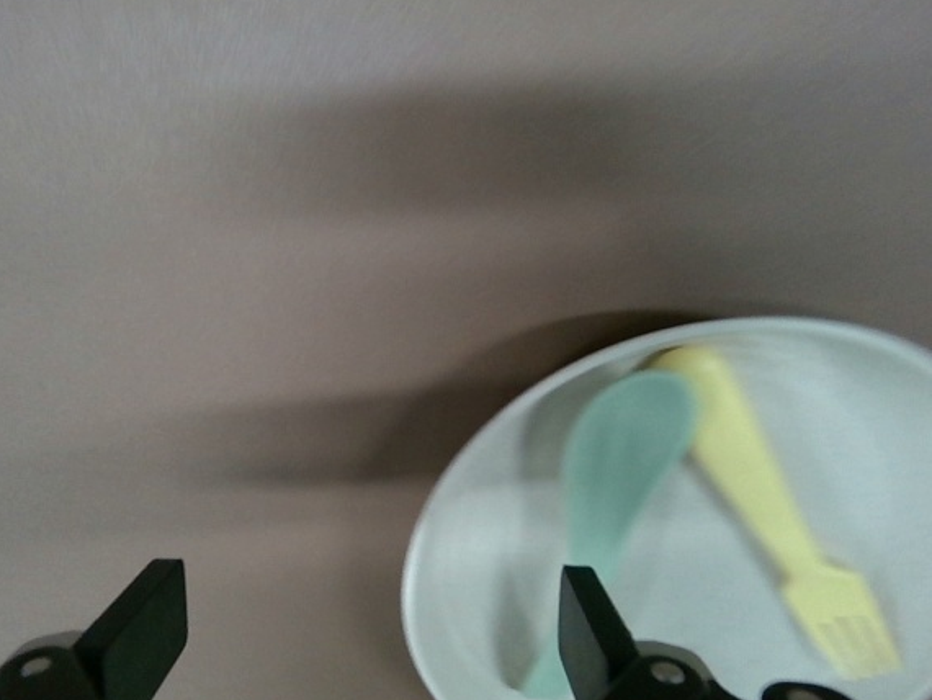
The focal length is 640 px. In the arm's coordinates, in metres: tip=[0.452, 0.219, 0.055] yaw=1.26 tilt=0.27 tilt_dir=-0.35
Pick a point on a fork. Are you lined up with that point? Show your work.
Fork: pixel (831, 601)
Spot straight below the gripper: (385, 480)
Error right in the image ≈ 0.162 m
Error up in the image ≈ -0.051 m
Image right, in the arm's axes = (cos(yaw), sin(yaw)) = (cos(1.26), sin(1.26)) = (0.306, 0.952)
Image up, in the arm's axes = (-sin(yaw), cos(yaw)) = (-0.952, 0.306)
Move = error right · image right + error up · image up = 0.162 · (0.306, 0.952) + (-0.051) · (-0.952, 0.306) = (0.098, 0.139) m
New position = tip + move = (0.452, 0.219) + (0.098, 0.139) = (0.550, 0.358) m
Distance to move = √(0.098² + 0.139²) = 0.170 m
Lined up (within 0.02 m)? 0.170 ≥ 0.02, so no
